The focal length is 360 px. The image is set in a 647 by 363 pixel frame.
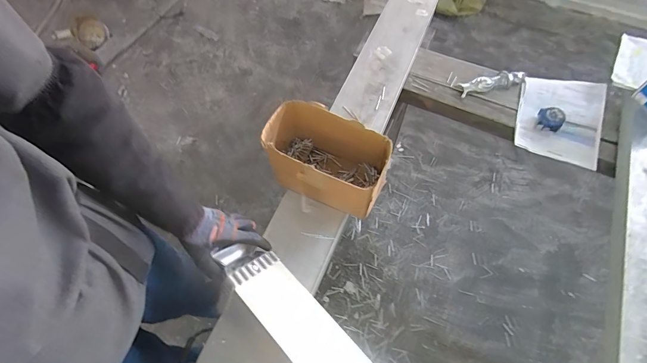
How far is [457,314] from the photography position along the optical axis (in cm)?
128.6

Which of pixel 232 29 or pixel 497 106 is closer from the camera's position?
pixel 497 106

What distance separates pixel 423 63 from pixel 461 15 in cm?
115.1

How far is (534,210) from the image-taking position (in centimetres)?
145.8

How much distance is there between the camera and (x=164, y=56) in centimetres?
188.3

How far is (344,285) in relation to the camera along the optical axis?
1335 millimetres

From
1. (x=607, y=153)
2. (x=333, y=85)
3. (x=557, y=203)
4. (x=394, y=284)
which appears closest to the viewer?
(x=607, y=153)

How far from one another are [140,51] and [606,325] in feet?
7.834

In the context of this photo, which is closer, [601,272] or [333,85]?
[601,272]

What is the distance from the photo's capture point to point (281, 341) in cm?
54.4

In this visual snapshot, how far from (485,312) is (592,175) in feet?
2.552

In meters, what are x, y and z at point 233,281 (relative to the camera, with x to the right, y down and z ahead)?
(-0.147, 0.165, 0.584)

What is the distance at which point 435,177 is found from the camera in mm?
1537

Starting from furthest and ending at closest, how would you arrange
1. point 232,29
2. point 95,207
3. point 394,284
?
point 232,29 → point 394,284 → point 95,207

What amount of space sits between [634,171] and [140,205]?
105.3 centimetres

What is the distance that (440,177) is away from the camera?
1.537 metres

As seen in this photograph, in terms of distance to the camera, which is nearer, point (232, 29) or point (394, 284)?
point (394, 284)

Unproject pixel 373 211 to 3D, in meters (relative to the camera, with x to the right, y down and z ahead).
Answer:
(0.206, 0.125, 1.473)

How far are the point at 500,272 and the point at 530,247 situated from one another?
0.552ft

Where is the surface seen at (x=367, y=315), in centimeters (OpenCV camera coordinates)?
(15.9, 48.6, 128.8)

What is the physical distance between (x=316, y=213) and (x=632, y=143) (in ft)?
2.729

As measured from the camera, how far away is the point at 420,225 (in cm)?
143.6

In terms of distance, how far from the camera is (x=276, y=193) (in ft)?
4.915
